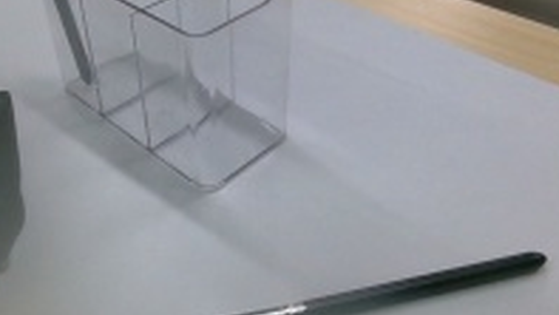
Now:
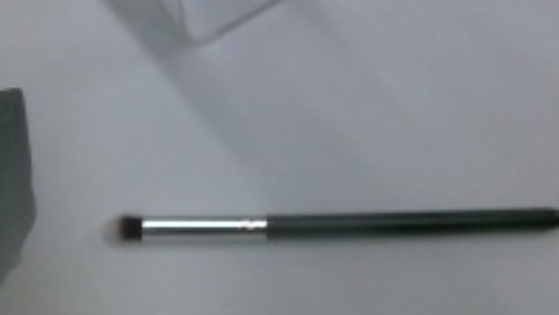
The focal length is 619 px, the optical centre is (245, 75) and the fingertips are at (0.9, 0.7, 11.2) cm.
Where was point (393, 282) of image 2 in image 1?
out of view
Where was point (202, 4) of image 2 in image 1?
[208, 162]
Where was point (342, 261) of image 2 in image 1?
out of view
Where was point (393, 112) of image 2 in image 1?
[385, 211]
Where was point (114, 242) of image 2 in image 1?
out of view
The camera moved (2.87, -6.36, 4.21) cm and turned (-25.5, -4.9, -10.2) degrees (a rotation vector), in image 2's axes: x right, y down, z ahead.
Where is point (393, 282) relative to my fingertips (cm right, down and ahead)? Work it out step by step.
In image 1: out of view, so can't triangulate
Depth ~ 19.7 cm
Right of the camera = (x - centre x) * depth / focal length = (393 - 245) * 19.7 / 619 = 4.7 cm
Down from the camera = (y - centre y) * depth / focal length = (282 - 75) * 19.7 / 619 = 6.6 cm
Offset = (right, down, depth) - fingertips = (4.7, 6.6, 19.7) - (0.9, 0.7, 11.2) = (3.8, 5.9, 8.5) cm
Between the fingers? no
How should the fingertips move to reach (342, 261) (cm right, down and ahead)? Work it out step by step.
In image 1: out of view, so can't triangulate
Depth ~ 20.0 cm
Right of the camera = (x - centre x) * depth / focal length = (342 - 245) * 20.0 / 619 = 3.1 cm
Down from the camera = (y - centre y) * depth / focal length = (261 - 75) * 20.0 / 619 = 6.0 cm
Offset = (right, down, depth) - fingertips = (3.1, 6.0, 20.0) - (0.9, 0.7, 11.2) = (2.2, 5.3, 8.8) cm
Between the fingers? no
